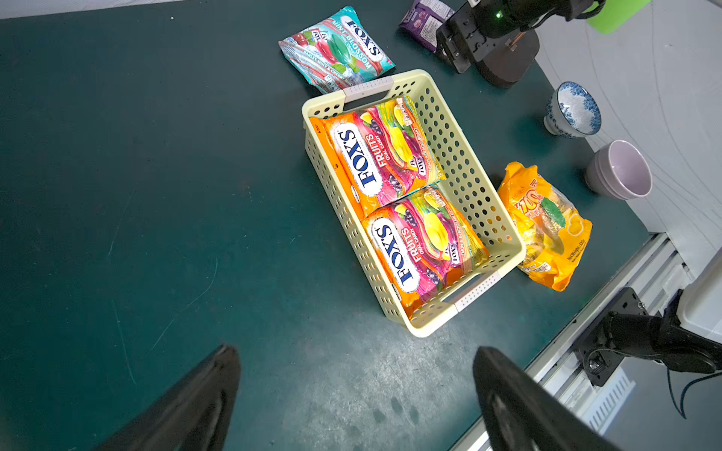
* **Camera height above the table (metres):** 0.348
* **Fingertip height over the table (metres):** 0.247
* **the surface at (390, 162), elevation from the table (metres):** 0.056
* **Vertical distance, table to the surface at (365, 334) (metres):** 0.000
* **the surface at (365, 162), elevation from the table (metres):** 0.058
